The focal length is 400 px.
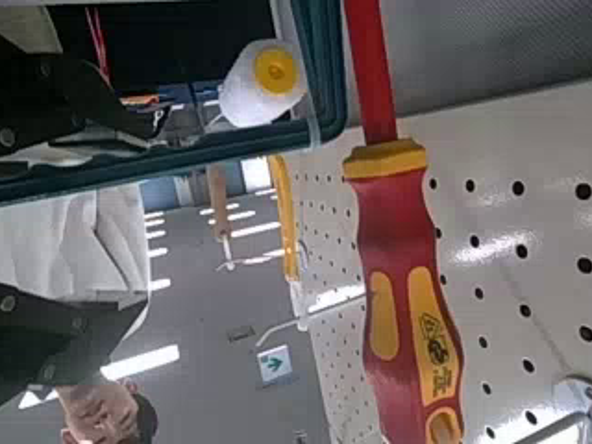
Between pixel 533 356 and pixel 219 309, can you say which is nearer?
pixel 533 356

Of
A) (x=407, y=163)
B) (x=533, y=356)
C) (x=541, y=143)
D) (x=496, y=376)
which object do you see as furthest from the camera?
(x=496, y=376)

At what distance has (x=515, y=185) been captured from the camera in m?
0.17

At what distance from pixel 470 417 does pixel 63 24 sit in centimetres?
150.5

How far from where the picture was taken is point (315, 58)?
0.16 meters

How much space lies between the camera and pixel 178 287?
12.795 ft

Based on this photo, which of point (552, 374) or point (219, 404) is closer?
point (552, 374)

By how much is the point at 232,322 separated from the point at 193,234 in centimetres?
144.2

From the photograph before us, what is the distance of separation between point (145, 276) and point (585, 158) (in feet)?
3.67

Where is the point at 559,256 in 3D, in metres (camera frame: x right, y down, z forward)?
(0.107, 0.014, 0.157)

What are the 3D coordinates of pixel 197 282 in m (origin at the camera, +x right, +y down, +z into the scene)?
(-0.958, 0.589, 3.962)

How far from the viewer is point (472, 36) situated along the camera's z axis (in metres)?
0.21

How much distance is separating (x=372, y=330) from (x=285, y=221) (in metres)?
0.18

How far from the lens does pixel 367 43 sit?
0.11 m

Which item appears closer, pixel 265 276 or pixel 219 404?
pixel 219 404

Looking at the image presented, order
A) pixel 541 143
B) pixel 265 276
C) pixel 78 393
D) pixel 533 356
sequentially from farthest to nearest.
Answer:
pixel 265 276 → pixel 78 393 → pixel 533 356 → pixel 541 143

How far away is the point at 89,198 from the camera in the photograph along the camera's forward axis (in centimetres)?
99.3

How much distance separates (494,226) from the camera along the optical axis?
0.611 feet

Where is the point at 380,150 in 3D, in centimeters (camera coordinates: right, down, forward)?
(2.3, -1.9, 10.6)

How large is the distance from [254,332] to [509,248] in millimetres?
3306

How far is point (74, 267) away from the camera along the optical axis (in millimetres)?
989

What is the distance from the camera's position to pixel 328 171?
358 millimetres
